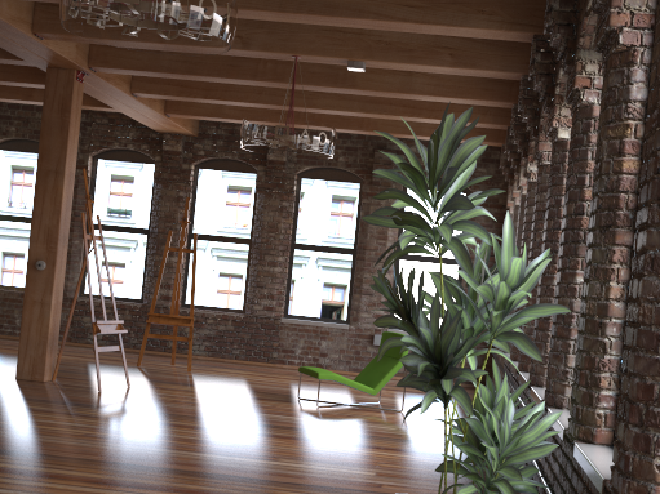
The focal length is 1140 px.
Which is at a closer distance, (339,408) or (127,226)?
(339,408)

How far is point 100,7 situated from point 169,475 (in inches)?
122

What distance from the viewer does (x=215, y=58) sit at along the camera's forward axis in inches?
441

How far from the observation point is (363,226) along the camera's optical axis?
52.1 feet

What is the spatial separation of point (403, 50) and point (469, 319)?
183 inches

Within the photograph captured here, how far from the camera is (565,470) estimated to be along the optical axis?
515 centimetres

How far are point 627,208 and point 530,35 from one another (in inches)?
135

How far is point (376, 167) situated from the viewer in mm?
15637

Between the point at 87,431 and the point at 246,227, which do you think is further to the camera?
the point at 246,227

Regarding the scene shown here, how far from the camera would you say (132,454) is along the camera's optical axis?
7.55 meters

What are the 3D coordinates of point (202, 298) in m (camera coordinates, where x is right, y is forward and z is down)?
(-1.80, 16.21, 0.73)

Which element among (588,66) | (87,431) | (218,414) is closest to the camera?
(588,66)

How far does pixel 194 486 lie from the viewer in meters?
6.64

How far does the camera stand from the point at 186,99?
42.3ft

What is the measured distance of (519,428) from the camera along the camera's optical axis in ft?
16.1

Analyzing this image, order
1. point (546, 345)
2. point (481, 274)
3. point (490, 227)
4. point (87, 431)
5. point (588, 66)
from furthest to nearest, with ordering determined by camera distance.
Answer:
1. point (490, 227)
2. point (87, 431)
3. point (546, 345)
4. point (588, 66)
5. point (481, 274)

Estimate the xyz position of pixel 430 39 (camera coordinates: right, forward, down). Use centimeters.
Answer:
(84, 950, -172)

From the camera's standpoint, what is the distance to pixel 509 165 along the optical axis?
13.8 metres

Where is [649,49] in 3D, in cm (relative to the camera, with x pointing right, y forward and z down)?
(136, 486, -84)

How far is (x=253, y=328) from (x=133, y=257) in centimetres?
202

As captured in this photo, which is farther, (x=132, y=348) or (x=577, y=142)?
(x=132, y=348)

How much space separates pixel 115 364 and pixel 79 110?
12.0 ft

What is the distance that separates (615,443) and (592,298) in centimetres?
135
